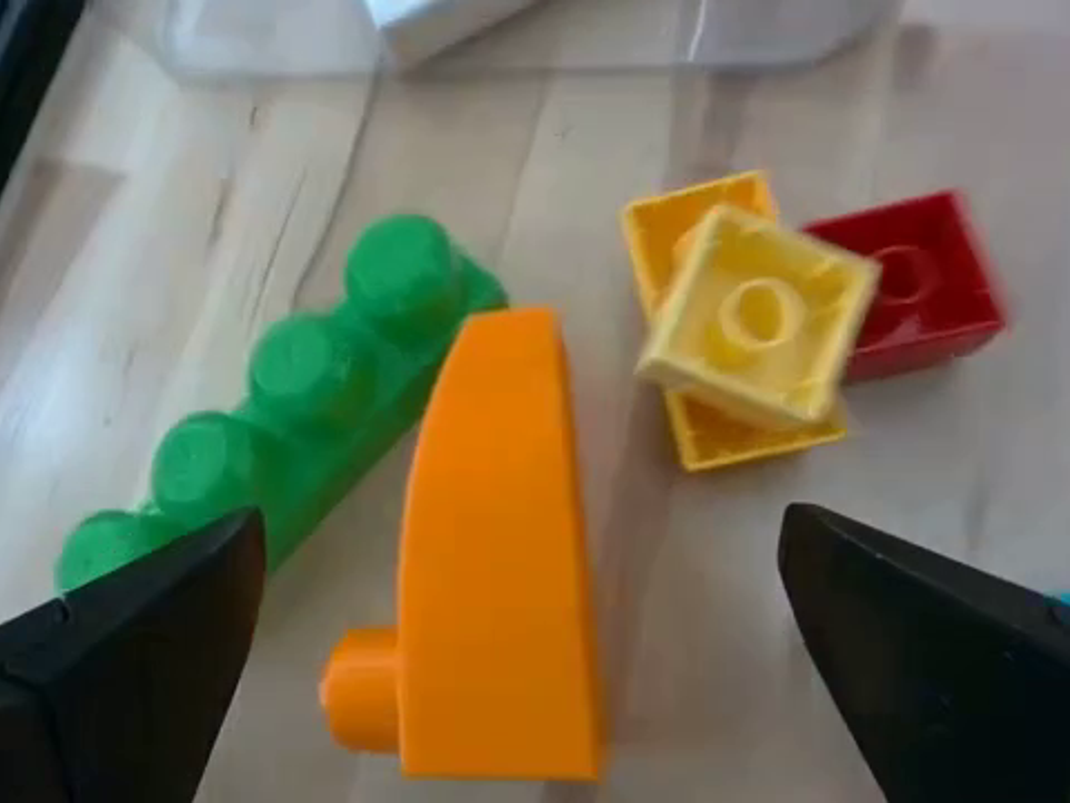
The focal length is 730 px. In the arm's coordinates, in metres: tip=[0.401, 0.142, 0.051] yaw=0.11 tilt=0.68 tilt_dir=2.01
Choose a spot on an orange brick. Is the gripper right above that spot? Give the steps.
Orange brick: at (500, 567)
Where the gripper would land: (555, 553)
Offset right in the image ≈ -0.011 m
Offset up in the image ≈ -0.003 m
Image right, in the arm's axes = (cos(yaw), sin(yaw)) = (cos(0.11), sin(0.11)) = (0.994, 0.110)
Image up, in the arm's axes = (-sin(yaw), cos(yaw)) = (-0.110, 0.994)
Move = offset right × image right + offset up × image up = -0.011 × (0.994, 0.110) + (-0.003) × (-0.110, 0.994) = (-0.011, -0.004) m
Target = tip + move = (0.401, 0.142) + (-0.011, -0.004) = (0.390, 0.138) m
Distance to move = √((-0.011)² + (-0.004)²) = 0.012 m
Lined up (within 0.02 m)? 0.012 < 0.02, so yes
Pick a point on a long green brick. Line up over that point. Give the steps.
Long green brick: at (277, 402)
Where the gripper would land: (555, 553)
Offset right in the image ≈ -0.060 m
Offset up in the image ≈ 0.034 m
Image right, in the arm's axes = (cos(yaw), sin(yaw)) = (cos(0.11), sin(0.11)) = (0.994, 0.110)
Image up, in the arm's axes = (-sin(yaw), cos(yaw)) = (-0.110, 0.994)
Move = offset right × image right + offset up × image up = -0.060 × (0.994, 0.110) + 0.034 × (-0.110, 0.994) = (-0.063, 0.027) m
Target = tip + move = (0.401, 0.142) + (-0.063, 0.027) = (0.338, 0.169) m
Distance to move = √((-0.063)² + 0.027²) = 0.069 m
Lined up before moving (within 0.02 m)? 0.069 ≥ 0.02, so no
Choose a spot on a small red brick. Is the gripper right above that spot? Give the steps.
Small red brick: at (912, 282)
Where the gripper would land: (555, 553)
Offset right in the image ≈ 0.073 m
Offset up in the image ≈ 0.054 m
Image right, in the arm's axes = (cos(yaw), sin(yaw)) = (cos(0.11), sin(0.11)) = (0.994, 0.110)
Image up, in the arm's axes = (-sin(yaw), cos(yaw)) = (-0.110, 0.994)
Move = offset right × image right + offset up × image up = 0.073 × (0.994, 0.110) + 0.054 × (-0.110, 0.994) = (0.067, 0.062) m
Target = tip + move = (0.401, 0.142) + (0.067, 0.062) = (0.468, 0.204) m
Distance to move = √(0.067² + 0.062²) = 0.091 m
Lined up (within 0.02 m)? 0.091 ≥ 0.02, so no
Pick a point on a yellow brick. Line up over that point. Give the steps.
Yellow brick: at (756, 313)
Where the gripper would land: (555, 553)
Offset right in the image ≈ 0.040 m
Offset up in the image ≈ 0.042 m
Image right, in the arm's axes = (cos(yaw), sin(yaw)) = (cos(0.11), sin(0.11)) = (0.994, 0.110)
Image up, in the arm's axes = (-sin(yaw), cos(yaw)) = (-0.110, 0.994)
Move = offset right × image right + offset up × image up = 0.040 × (0.994, 0.110) + 0.042 × (-0.110, 0.994) = (0.035, 0.046) m
Target = tip + move = (0.401, 0.142) + (0.035, 0.046) = (0.436, 0.188) m
Distance to move = √(0.035² + 0.046²) = 0.058 m
Lined up before moving (within 0.02 m)? 0.058 ≥ 0.02, so no
